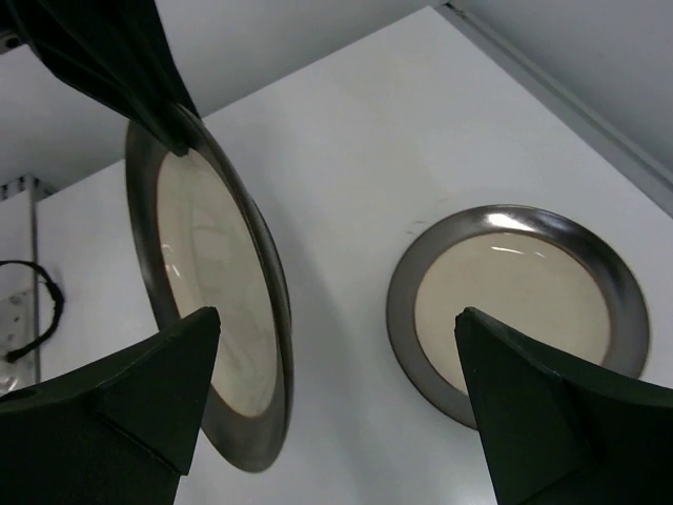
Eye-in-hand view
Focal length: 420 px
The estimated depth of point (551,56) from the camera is 538 millimeters.
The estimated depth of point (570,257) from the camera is 400 millimeters.
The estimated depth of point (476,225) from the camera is 432 millimeters.
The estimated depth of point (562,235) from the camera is 404 millimeters.
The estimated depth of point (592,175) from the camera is 451 millimeters.
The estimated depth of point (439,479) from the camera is 347 millimeters.
